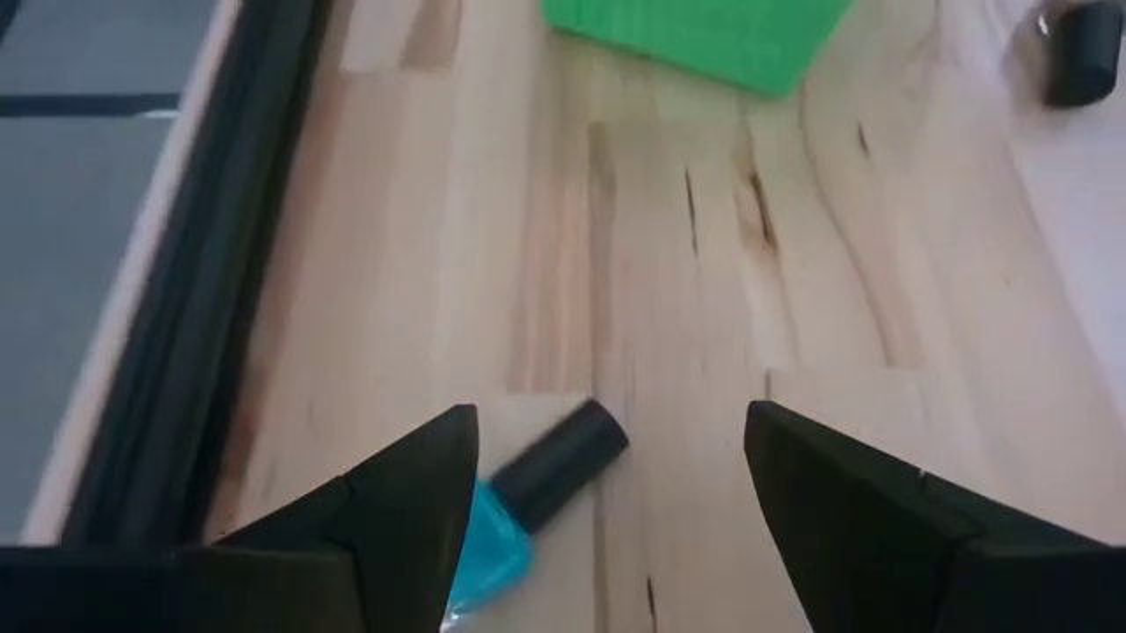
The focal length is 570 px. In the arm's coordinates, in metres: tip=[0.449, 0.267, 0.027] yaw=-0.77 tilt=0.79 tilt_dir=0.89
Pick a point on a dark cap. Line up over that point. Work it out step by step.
Dark cap: at (563, 452)
Where the gripper would land: (620, 455)
Offset right in the picture: about -0.013 m
Offset up in the picture: about -0.001 m
Picture right, in the arm's axes = (cos(yaw), sin(yaw)) = (cos(-0.77), sin(-0.77)) = (0.718, -0.696)
Picture up, in the arm's axes = (-sin(yaw), cos(yaw)) = (0.696, 0.718)
Move = offset right * picture right + offset up * picture up = -0.013 * (0.718, -0.696) + (-0.001) * (0.696, 0.718) = (-0.010, 0.008) m
New position = tip + move = (0.449, 0.267) + (-0.010, 0.008) = (0.439, 0.275) m
Length of the move = sqrt((-0.010)^2 + 0.008^2) = 0.013 m
Already lined up (within 0.02 m)? 0.013 < 0.02, so yes
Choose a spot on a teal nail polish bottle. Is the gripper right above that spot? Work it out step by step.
Teal nail polish bottle: at (502, 526)
Where the gripper would land: (620, 455)
Offset right in the picture: about -0.026 m
Offset up in the picture: about -0.017 m
Picture right, in the arm's axes = (cos(yaw), sin(yaw)) = (cos(-0.77), sin(-0.77)) = (0.718, -0.696)
Picture up, in the arm's axes = (-sin(yaw), cos(yaw)) = (0.696, 0.718)
Move = offset right * picture right + offset up * picture up = -0.026 * (0.718, -0.696) + (-0.017) * (0.696, 0.718) = (-0.030, 0.006) m
New position = tip + move = (0.449, 0.267) + (-0.030, 0.006) = (0.419, 0.273) m
Length of the move = sqrt((-0.030)^2 + 0.006^2) = 0.031 m
Lined up (within 0.02 m)? 0.031 >= 0.02, so no
